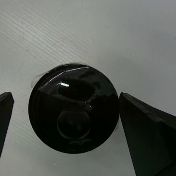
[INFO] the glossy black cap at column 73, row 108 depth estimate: 5 inches.
